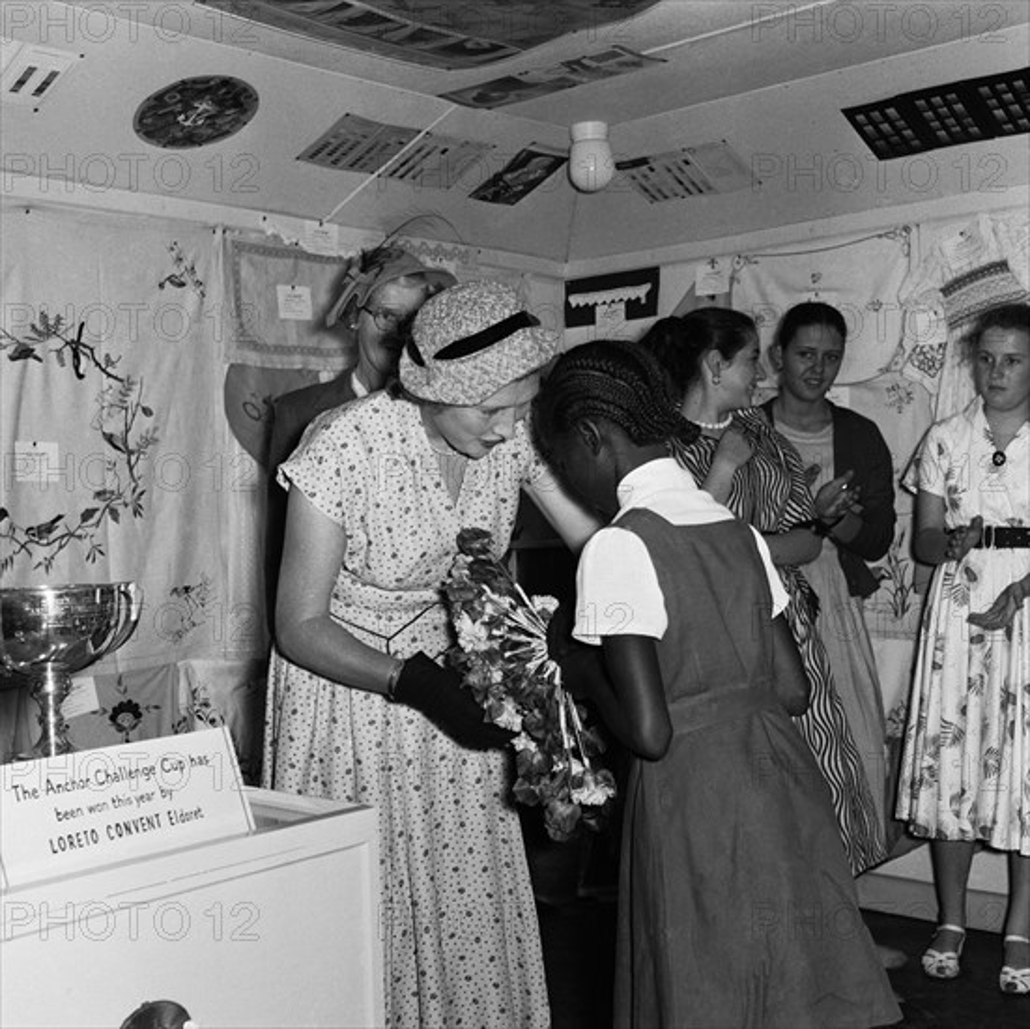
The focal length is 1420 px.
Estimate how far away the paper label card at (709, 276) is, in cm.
466.4
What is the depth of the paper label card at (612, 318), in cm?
498.4
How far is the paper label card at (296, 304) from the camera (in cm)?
424.2
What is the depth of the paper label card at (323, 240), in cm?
426.6
